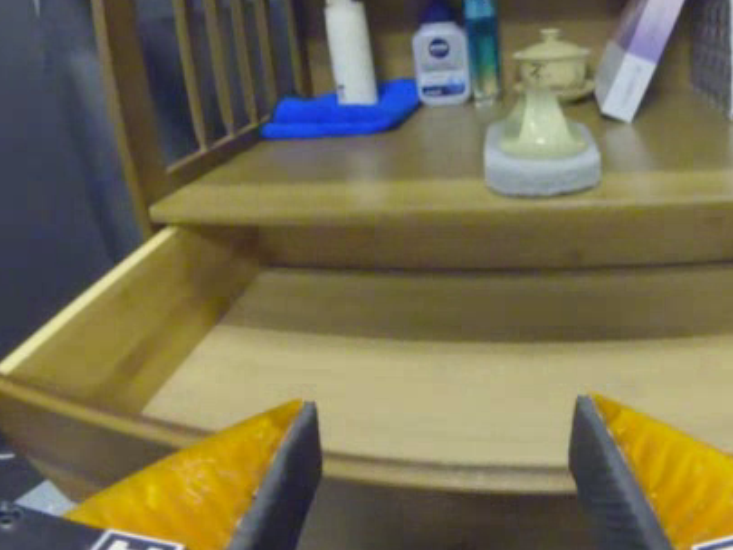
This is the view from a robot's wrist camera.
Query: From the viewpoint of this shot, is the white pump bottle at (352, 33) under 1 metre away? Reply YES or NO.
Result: YES
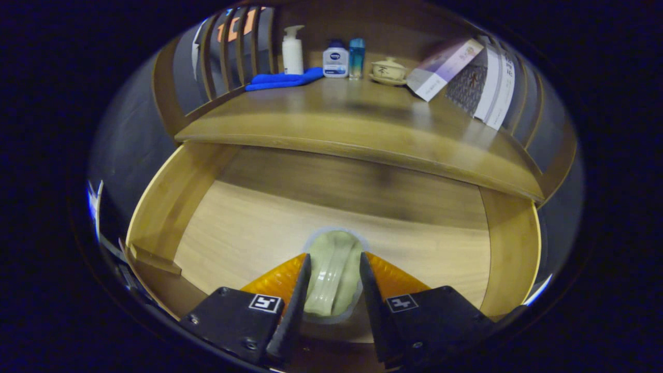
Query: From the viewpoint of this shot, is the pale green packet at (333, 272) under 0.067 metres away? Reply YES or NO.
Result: NO
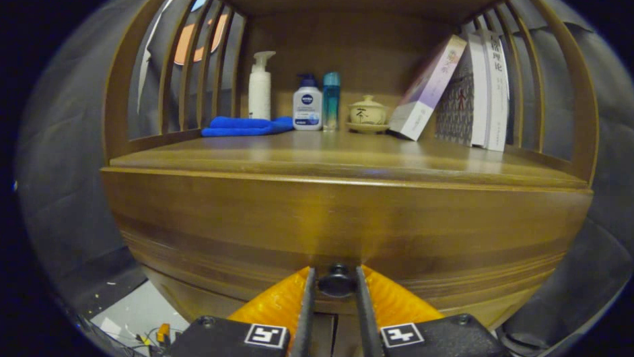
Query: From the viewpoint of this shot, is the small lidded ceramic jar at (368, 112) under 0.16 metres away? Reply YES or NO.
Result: NO
